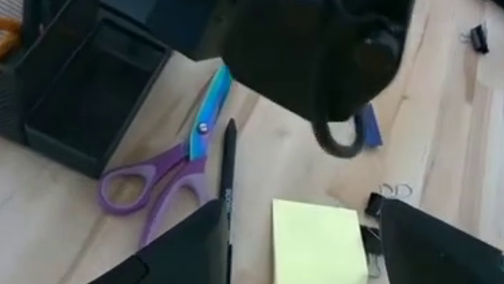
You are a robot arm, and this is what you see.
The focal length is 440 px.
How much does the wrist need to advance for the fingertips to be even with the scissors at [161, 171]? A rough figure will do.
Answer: Approximately 20 cm.
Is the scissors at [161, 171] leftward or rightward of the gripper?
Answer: The scissors at [161, 171]? left.
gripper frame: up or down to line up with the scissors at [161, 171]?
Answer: The gripper should go down.
